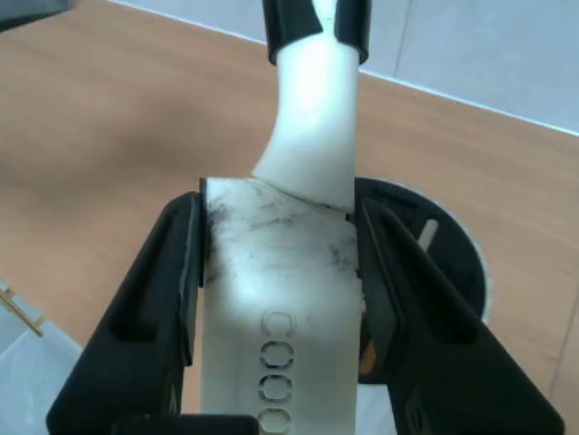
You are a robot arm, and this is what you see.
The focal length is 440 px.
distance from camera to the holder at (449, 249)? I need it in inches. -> 11.4 in
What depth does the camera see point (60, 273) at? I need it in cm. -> 50.9 cm
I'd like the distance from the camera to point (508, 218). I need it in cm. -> 56.9 cm
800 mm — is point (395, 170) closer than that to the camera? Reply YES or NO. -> YES
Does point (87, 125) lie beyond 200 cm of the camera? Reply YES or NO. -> NO
